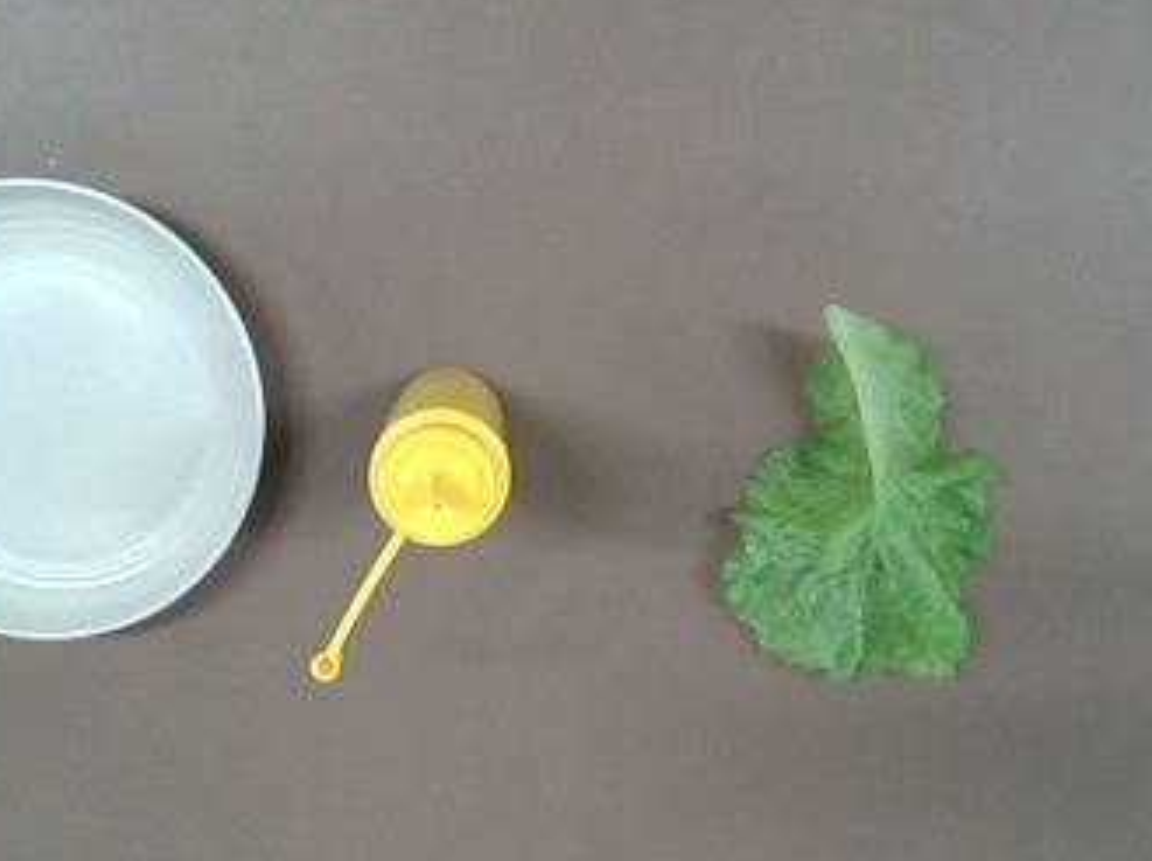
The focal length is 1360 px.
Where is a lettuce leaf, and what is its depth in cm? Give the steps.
Position in the image: (866, 526)
Edge pixels: (830, 677), (903, 338)
Apparent size = sqrt((903 - 830)^2 + (677 - 338)^2) = 347 px
True size ≈ 15.2 cm
Distance = focal length * true size / apparent size = 1360 * 15.2 / 347 = 59.6 cm
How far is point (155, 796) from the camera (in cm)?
62.7
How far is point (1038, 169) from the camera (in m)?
0.575
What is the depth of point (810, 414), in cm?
59.2
